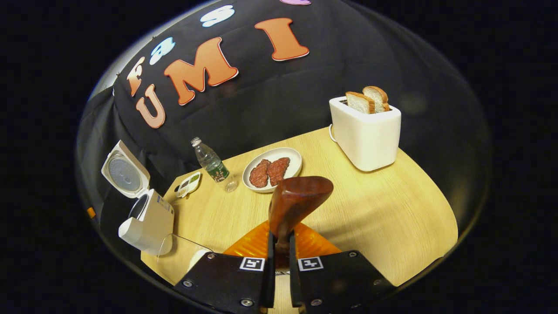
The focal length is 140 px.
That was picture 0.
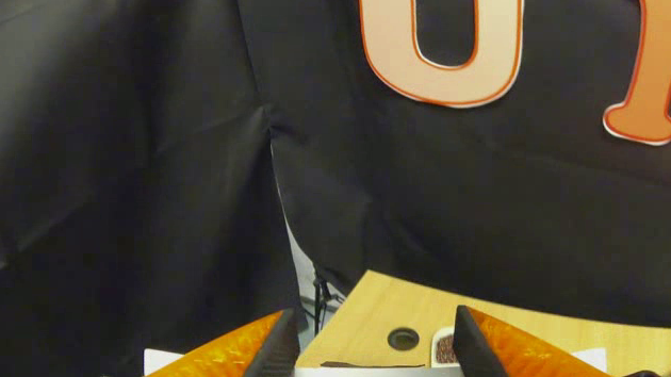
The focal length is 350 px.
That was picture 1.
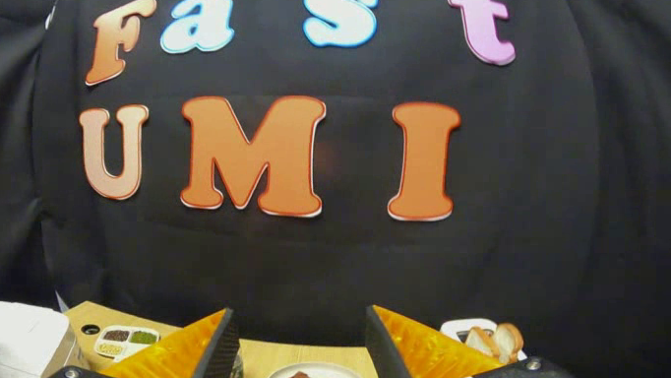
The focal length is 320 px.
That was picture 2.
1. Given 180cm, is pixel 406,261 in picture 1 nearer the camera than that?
Yep.
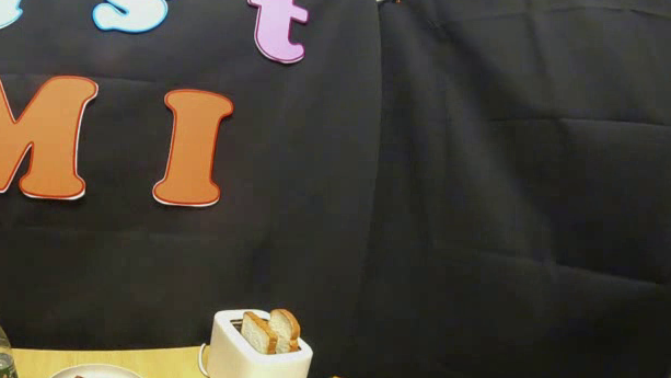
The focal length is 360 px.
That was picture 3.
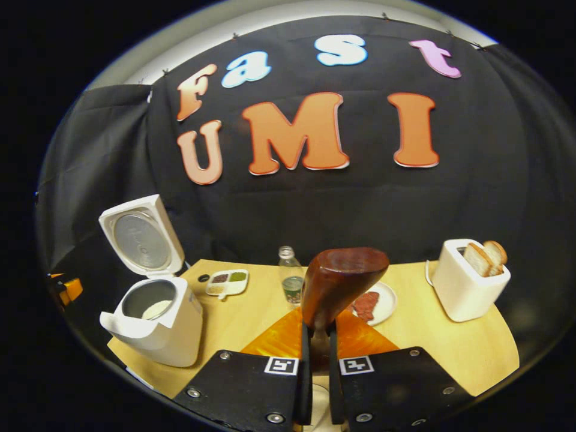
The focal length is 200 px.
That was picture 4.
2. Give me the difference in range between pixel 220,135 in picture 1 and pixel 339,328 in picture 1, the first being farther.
Approximately 18.3cm.
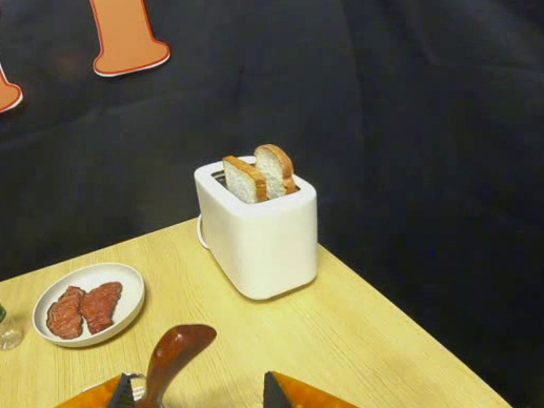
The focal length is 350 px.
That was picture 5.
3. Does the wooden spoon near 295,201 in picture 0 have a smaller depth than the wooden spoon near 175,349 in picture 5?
Yep.
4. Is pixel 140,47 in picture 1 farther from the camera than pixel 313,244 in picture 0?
Yep.
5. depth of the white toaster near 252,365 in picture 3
Approximately 44.8cm.
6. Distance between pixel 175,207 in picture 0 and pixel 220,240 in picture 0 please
Approximately 38.7cm.
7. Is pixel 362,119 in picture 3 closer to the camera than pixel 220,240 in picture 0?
Nope.
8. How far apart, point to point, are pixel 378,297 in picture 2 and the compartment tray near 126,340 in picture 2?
Approximately 67.3cm.
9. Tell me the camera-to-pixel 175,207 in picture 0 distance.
Approximately 48.3cm.
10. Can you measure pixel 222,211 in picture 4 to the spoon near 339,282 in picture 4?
Approximately 88.0cm.
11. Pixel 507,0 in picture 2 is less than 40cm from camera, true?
Nope.
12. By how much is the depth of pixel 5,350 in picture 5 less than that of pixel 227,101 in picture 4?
31.2cm.
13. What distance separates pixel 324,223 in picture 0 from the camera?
Approximately 24.1cm.
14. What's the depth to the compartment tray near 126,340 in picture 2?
Approximately 57.2cm.
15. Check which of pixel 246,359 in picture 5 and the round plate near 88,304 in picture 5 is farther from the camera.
The round plate near 88,304 in picture 5.
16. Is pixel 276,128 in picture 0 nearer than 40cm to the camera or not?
Nope.
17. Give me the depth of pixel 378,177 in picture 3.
Approximately 115.8cm.
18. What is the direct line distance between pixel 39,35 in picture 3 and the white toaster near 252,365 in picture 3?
Approximately 93.2cm.
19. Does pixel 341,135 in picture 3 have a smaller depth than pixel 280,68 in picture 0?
Nope.
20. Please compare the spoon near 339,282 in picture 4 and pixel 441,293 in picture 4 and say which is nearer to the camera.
The spoon near 339,282 in picture 4.
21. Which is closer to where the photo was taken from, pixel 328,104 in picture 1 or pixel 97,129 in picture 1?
Pixel 97,129 in picture 1.
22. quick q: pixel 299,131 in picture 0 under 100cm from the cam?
Yep.
